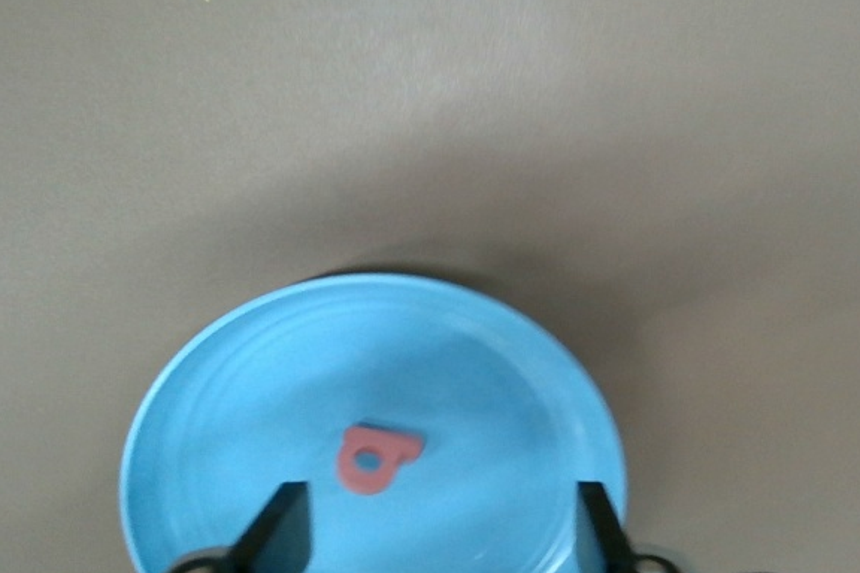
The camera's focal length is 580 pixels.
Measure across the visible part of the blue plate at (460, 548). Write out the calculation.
Actual size ≈ 18.9 cm
Opposite edges: (124, 455), (621, 455)
Size in the image = 621 − 124 = 497 px
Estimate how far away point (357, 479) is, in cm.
24.2
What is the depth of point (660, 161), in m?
0.226
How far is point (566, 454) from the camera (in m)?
0.242
